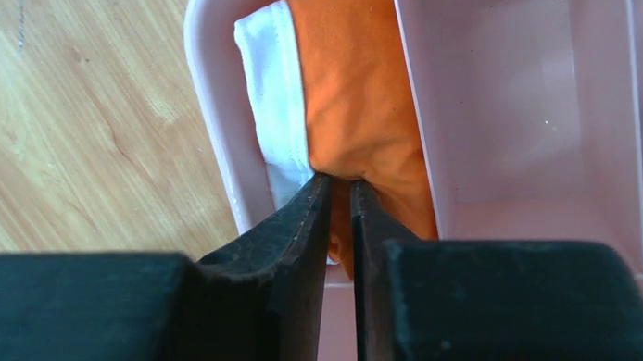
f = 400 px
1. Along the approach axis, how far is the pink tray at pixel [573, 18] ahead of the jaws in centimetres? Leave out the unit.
5.9
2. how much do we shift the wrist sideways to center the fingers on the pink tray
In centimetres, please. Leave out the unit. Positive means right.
9.5
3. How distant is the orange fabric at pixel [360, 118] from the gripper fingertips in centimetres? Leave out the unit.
3.5
